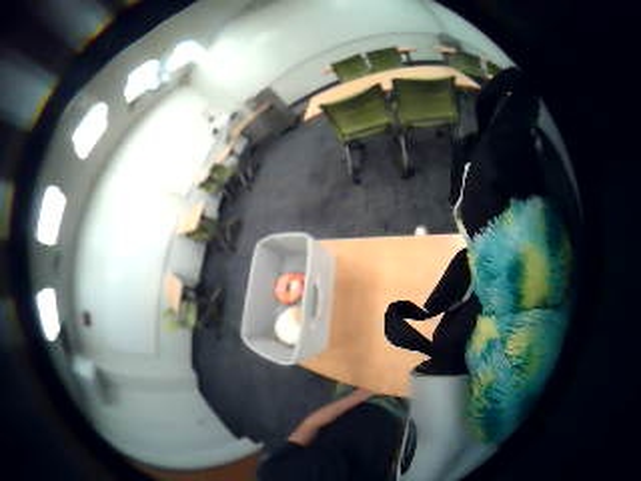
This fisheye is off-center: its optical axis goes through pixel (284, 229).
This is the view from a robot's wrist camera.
In this picture, how far from the camera is the surface at x=309, y=169?

1.84 meters.

Tell me how far into the scene the surface at x=309, y=263 sits, measured from the camera.

0.37 meters.

Find the depth of the surface at x=271, y=145.

2.81 meters.

